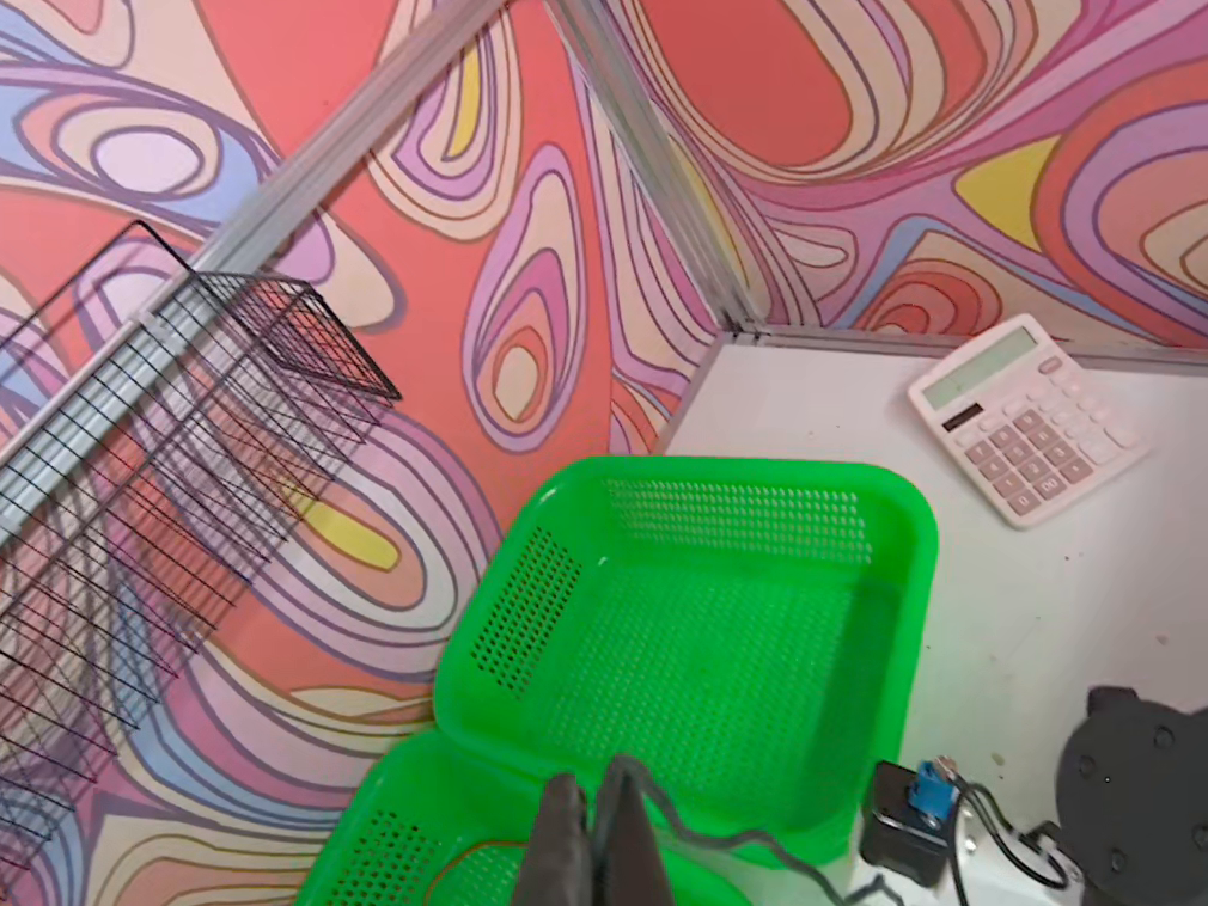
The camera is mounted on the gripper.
Does the calculator measure wider than 7 cm? Reply YES or NO. YES
is the calculator left or right of the perforated green plastic basket at (700, 604) in this picture? right
in the photo, does the calculator have to go down or up to get to the perforated green plastic basket at (700, 604)? down
